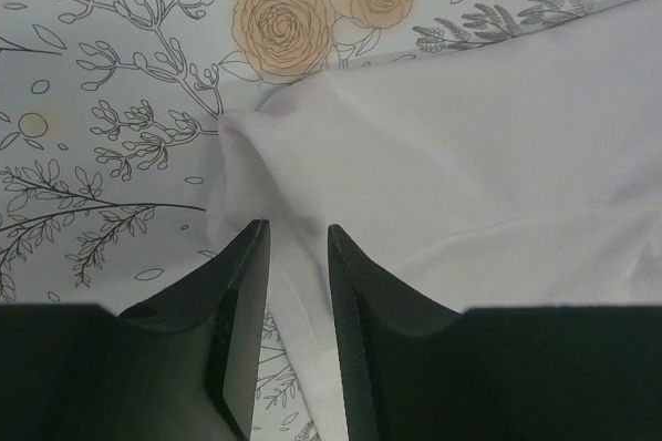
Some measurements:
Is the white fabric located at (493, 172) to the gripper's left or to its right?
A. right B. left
A.
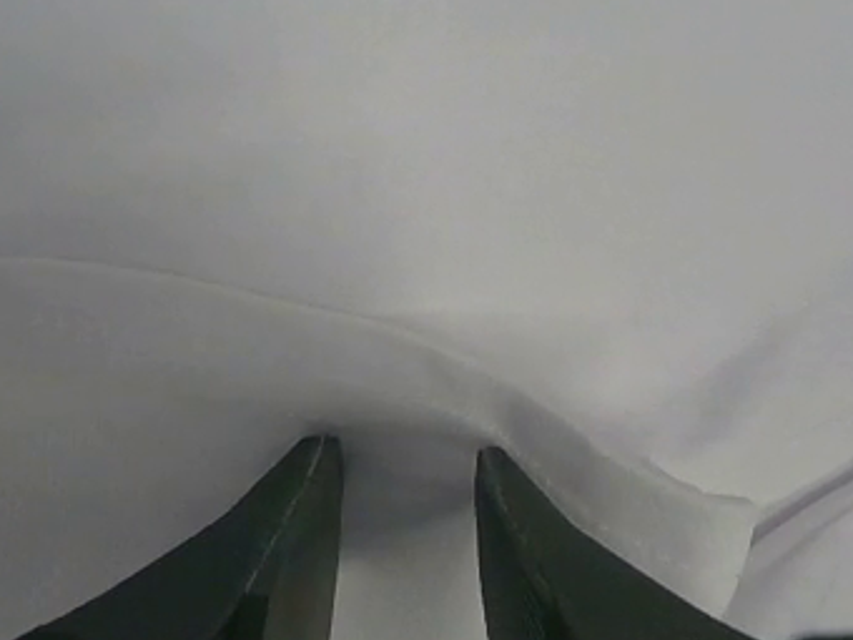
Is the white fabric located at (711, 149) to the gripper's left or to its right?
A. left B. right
B.
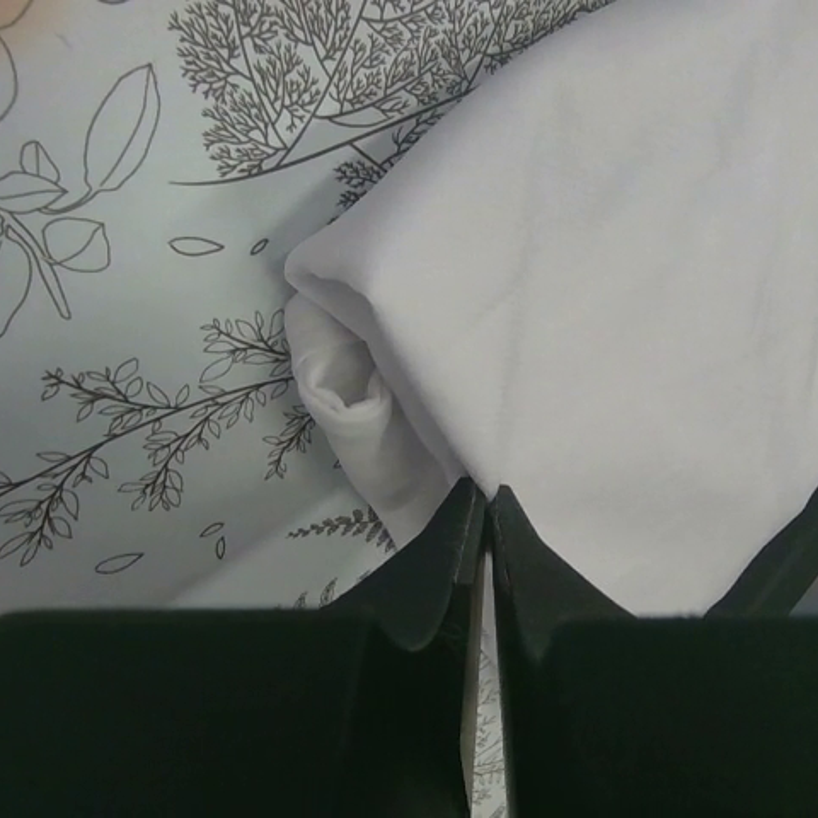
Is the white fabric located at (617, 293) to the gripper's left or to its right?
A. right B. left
A.
